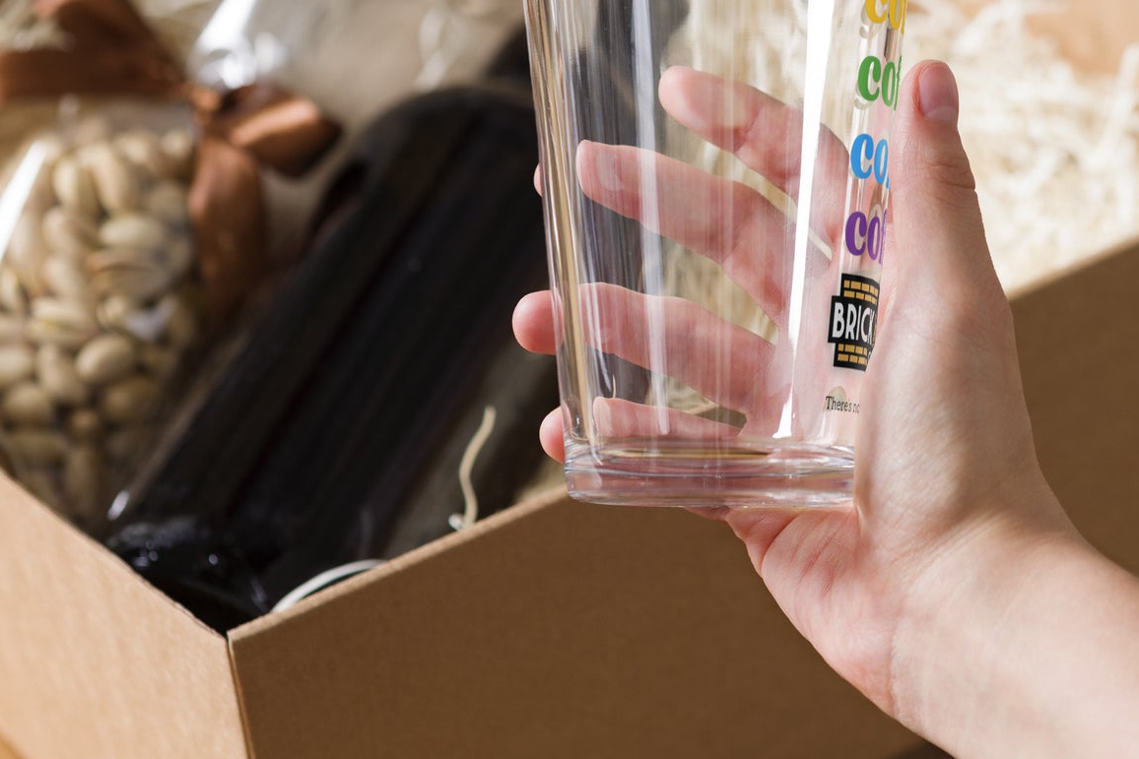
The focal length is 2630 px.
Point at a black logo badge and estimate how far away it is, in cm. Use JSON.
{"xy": [853, 321], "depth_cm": 52.7}
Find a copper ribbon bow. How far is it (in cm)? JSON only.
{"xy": [152, 76], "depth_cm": 75.4}
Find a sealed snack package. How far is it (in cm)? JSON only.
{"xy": [104, 228], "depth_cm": 70.6}
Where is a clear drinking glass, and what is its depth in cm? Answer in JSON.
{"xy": [714, 106], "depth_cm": 50.8}
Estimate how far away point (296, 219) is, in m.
0.742
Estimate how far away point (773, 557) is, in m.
0.575
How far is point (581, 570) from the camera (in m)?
0.568
